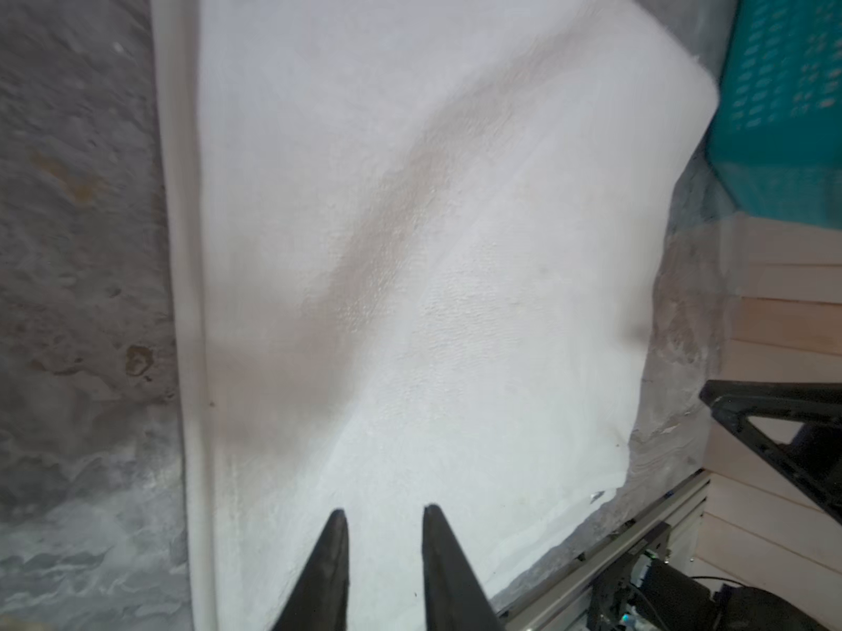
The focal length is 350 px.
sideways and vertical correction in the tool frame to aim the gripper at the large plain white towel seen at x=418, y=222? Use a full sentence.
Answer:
Aligning the claw with the large plain white towel seen at x=418, y=222 in the gripper's own frame takes 0.6 inches to the right and 2.3 inches up.
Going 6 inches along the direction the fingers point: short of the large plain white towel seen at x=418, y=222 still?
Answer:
no
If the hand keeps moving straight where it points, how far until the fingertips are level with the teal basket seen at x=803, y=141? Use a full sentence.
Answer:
Depth-wise, along the approach, the teal basket lies in front of the fingers by 9.6 inches.
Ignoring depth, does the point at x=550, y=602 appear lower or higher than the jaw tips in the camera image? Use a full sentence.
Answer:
In the camera image, the point at x=550, y=602 appears lower than the jaw tips.
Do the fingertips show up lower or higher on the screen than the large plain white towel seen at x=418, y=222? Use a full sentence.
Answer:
The fingertips are lower in the photo.
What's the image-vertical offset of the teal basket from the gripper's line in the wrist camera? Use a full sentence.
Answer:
The vertical component of the teal basket's offset from the gripper axis, in the wrist image, is 3.3 inches up.
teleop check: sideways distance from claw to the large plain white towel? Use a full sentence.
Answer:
The left/right gap between the gripper fingers and the large plain white towel measures 0.6 inches to the right.
